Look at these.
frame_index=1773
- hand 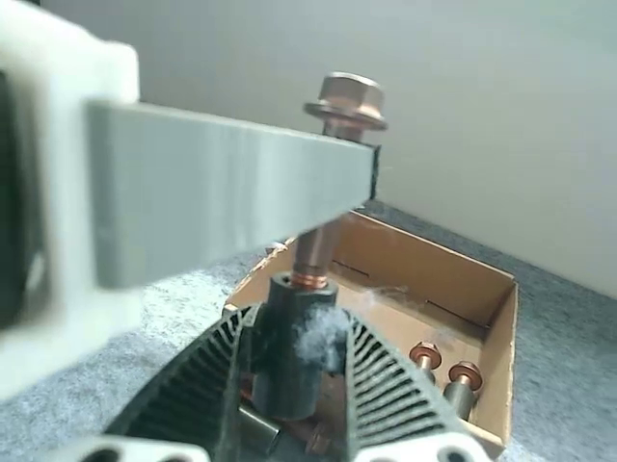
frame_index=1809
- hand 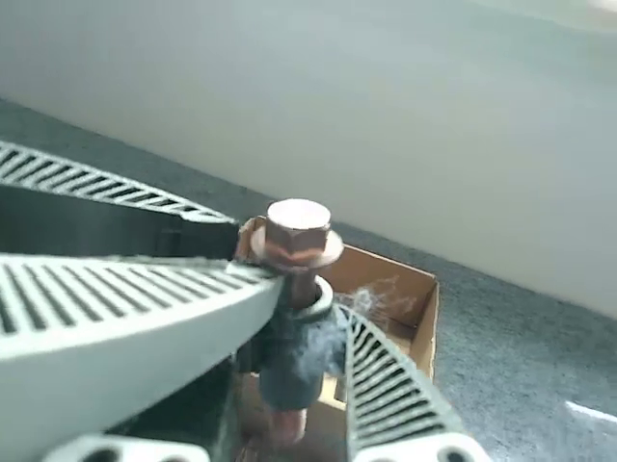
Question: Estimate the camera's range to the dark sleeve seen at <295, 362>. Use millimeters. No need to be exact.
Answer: 106

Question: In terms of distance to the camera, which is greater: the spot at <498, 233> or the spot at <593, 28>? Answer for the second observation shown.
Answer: spot at <498, 233>

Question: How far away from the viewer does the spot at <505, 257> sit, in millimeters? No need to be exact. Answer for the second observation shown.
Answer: 450

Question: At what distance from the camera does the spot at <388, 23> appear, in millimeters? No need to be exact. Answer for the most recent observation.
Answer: 393

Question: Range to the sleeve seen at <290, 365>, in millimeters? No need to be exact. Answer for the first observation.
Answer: 108

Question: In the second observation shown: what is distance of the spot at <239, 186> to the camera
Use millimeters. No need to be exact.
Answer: 521

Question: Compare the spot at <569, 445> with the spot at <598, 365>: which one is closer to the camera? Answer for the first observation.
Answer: spot at <569, 445>

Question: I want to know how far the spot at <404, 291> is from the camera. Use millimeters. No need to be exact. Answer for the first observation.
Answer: 356

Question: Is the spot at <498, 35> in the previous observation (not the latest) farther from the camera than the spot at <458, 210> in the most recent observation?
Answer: no

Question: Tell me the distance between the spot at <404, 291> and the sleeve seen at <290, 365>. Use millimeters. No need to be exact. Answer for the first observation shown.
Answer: 260

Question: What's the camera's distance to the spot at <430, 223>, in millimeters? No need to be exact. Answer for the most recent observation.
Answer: 462

